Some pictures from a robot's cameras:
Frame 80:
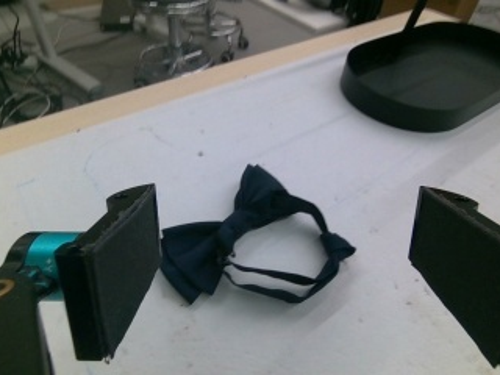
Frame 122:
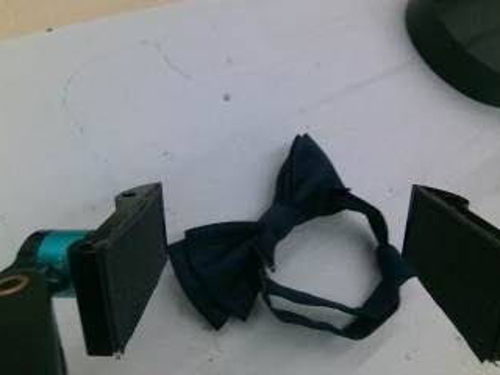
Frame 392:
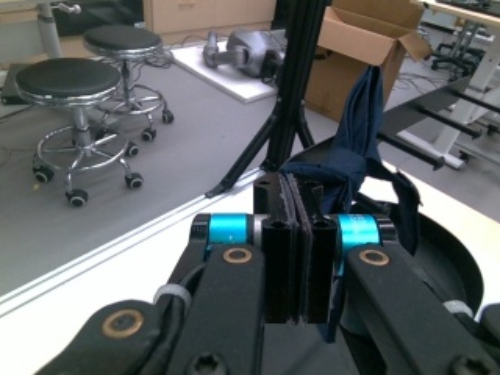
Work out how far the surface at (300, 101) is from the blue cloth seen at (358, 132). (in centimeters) Around 119.7 cm.
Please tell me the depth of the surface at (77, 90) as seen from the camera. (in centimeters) Around 104.6 cm.
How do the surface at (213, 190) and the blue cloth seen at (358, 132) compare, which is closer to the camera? The blue cloth seen at (358, 132).
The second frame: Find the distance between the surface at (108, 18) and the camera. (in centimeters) Around 23.3 cm.
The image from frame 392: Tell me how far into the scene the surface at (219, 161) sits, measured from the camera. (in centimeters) Around 154.8 cm.
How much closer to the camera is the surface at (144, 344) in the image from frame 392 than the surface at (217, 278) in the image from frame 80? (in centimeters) 16.2 cm.
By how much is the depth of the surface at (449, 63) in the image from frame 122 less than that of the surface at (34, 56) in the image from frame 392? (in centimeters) 120.4 cm.
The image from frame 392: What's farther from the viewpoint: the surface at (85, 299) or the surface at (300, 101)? The surface at (300, 101).
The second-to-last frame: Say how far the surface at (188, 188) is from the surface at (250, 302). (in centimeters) Around 7.2 cm.
